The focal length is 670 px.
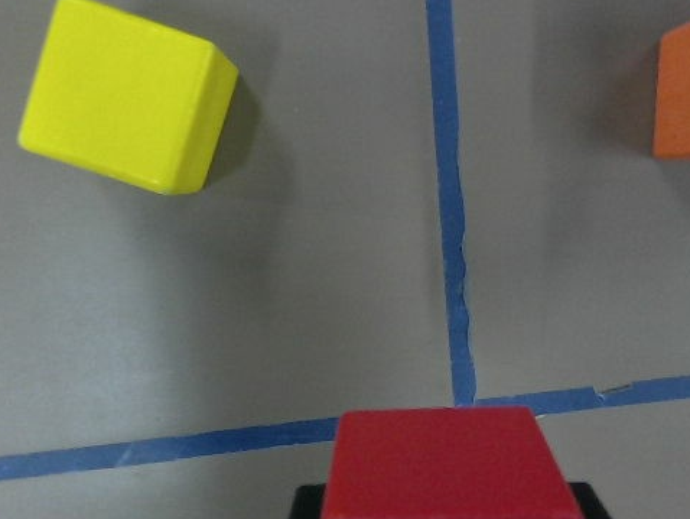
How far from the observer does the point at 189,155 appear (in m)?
0.226

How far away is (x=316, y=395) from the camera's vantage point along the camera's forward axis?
10.74 inches

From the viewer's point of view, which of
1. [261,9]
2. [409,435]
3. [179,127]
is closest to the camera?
[409,435]

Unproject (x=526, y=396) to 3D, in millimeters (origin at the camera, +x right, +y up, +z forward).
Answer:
(75, -57, 272)

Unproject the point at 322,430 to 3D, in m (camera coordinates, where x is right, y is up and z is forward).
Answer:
(-0.009, -0.070, 0.274)

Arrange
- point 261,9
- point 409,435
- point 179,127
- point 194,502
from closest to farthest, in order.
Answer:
point 409,435
point 179,127
point 261,9
point 194,502

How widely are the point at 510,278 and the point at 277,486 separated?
12.8cm

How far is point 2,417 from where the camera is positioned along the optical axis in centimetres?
27.5

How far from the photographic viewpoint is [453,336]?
0.884 feet

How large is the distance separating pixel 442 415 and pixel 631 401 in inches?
5.66

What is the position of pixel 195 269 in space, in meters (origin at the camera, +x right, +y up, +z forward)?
(-0.058, -0.004, 0.268)

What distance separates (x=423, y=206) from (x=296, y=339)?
0.241ft

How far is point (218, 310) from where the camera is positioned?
10.61 inches

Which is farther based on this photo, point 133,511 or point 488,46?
point 133,511

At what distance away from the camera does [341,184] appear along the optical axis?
263 mm

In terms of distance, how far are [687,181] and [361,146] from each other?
0.132m

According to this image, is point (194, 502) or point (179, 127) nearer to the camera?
point (179, 127)

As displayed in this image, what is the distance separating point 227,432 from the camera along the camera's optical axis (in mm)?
275

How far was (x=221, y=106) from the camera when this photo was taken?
0.246 meters

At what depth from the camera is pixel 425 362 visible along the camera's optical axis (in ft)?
0.888

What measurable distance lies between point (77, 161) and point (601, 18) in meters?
0.197

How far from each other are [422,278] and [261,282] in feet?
0.209
